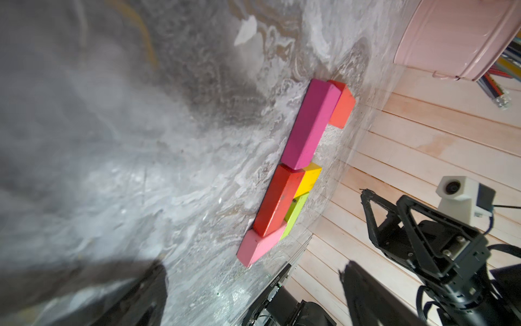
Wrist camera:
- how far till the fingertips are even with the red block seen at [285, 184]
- Roughly 2.4 in ahead of the tips.
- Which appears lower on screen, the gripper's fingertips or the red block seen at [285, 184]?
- The gripper's fingertips are lower in the photo.
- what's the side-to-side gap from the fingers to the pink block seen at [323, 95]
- Roughly 1.8 in to the right.
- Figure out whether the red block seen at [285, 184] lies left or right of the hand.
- Easy: right.
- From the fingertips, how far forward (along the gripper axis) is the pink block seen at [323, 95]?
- About 2.7 in, forward only.
